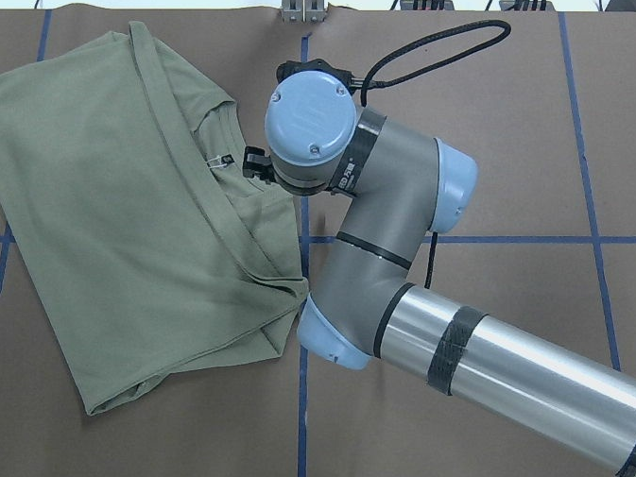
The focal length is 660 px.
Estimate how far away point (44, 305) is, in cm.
85.5
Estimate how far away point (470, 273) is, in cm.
88.8
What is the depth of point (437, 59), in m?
1.025
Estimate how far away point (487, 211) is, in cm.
91.2
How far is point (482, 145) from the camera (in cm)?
95.6
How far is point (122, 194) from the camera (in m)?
0.907
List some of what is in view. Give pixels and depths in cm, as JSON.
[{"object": "aluminium frame post", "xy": [302, 0], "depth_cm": 99.1}]
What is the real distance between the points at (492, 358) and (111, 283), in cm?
51.2
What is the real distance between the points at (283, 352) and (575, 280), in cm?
40.4
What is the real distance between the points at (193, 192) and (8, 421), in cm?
38.0
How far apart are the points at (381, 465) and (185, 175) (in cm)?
47.6
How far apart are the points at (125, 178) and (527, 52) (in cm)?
63.9
